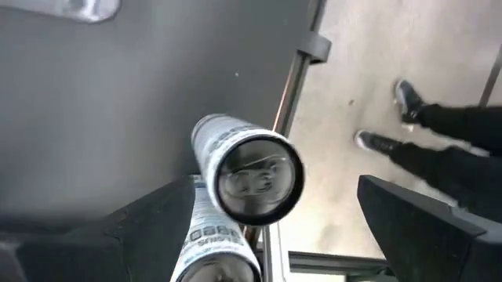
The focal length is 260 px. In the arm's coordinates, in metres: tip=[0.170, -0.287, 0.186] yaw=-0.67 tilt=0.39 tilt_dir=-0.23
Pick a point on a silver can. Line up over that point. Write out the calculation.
Silver can: at (248, 159)
Going straight down, the gripper lands at: (243, 162)
Error right in the image ≈ 0.003 m
Error up in the image ≈ 0.001 m
Image right, in the arm's axes = (cos(yaw), sin(yaw)) = (cos(-0.67), sin(-0.67)) = (0.784, -0.621)
Image up, in the arm's axes = (-sin(yaw), cos(yaw)) = (0.621, 0.784)
Move = error right × image right + error up × image up = 0.003 × (0.784, -0.621) + 0.001 × (0.621, 0.784) = (0.003, -0.001) m
Target = tip + move = (0.170, -0.287) + (0.003, -0.001) = (0.173, -0.288) m
Length of the move = √(0.003² + (-0.001)²) = 0.003 m
Lined up to begin with (within 0.02 m)? 0.003 < 0.02, so yes
